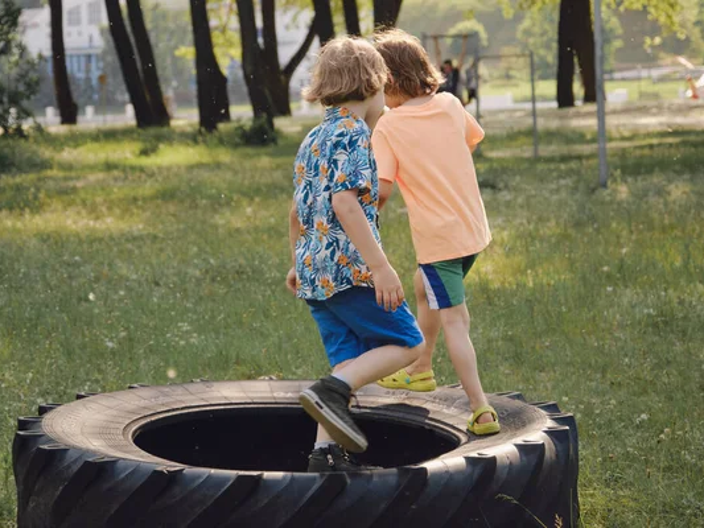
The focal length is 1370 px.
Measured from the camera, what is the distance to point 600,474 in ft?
17.9

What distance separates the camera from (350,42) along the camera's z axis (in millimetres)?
4391

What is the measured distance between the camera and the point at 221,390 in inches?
205

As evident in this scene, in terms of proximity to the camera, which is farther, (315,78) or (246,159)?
(246,159)

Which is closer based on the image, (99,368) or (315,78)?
(315,78)

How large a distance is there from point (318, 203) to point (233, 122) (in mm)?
33458

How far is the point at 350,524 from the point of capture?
3.68 metres

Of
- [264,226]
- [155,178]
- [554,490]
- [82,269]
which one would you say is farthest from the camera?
[155,178]

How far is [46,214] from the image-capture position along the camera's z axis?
1548cm

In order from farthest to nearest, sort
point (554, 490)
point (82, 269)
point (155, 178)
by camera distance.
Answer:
point (155, 178)
point (82, 269)
point (554, 490)

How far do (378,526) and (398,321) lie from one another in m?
0.83

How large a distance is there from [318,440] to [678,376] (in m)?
3.16

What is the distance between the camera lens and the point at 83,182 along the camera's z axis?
64.8 feet

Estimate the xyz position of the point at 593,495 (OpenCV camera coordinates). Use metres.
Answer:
(0.92, 0.88, 5.21)

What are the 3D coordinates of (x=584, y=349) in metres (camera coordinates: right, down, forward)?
(1.31, 0.48, 7.70)

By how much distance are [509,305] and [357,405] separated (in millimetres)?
4148

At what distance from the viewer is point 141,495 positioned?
12.3 ft

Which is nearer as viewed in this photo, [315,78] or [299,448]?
[315,78]

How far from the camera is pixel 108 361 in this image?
7579 mm

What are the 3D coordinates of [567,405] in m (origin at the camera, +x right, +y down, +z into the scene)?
(1.03, 0.68, 6.57)

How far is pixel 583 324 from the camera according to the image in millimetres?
8309

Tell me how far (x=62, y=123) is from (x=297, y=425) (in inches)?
1416

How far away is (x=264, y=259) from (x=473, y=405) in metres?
6.63
